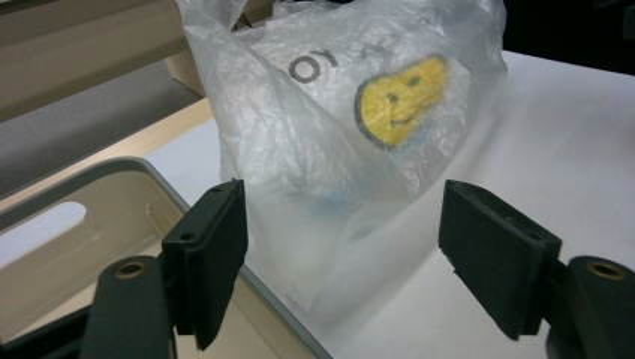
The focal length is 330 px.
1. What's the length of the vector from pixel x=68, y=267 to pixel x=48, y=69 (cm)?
About 139 centimetres
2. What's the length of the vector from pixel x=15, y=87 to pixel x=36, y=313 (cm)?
About 140 centimetres
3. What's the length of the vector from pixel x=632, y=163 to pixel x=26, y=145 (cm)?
About 236 centimetres
